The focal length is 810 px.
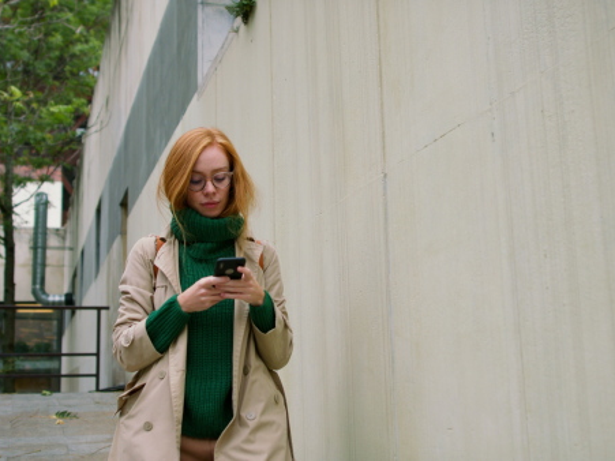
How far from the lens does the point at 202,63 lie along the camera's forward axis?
24.2 ft

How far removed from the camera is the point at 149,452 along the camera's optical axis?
7.36ft

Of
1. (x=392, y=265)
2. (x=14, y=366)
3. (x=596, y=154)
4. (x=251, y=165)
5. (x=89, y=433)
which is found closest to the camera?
(x=596, y=154)

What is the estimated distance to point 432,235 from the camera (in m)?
2.69

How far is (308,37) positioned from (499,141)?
209 centimetres

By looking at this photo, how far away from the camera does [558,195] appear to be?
6.51 ft

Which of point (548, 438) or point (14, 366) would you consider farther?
point (14, 366)

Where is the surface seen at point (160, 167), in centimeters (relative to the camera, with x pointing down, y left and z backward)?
(-75, 175, -959)

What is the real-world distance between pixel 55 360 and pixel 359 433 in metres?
24.4

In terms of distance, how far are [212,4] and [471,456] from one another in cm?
579

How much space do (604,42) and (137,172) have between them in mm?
11139

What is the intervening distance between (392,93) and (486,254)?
3.08 ft

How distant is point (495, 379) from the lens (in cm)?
227

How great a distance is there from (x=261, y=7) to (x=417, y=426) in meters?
3.24

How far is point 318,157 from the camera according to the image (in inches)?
157

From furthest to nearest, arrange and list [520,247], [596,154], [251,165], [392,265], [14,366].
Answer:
[14,366] > [251,165] > [392,265] > [520,247] > [596,154]

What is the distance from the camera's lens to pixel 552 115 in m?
2.01

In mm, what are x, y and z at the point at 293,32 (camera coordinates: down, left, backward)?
(-1089, 75, -4435)

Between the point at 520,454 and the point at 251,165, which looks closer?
the point at 520,454

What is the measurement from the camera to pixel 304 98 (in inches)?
167

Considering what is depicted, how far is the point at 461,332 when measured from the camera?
97.6 inches

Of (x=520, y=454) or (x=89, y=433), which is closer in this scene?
(x=520, y=454)

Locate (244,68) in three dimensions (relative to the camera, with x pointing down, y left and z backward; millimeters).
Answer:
(-1112, 431, -5561)
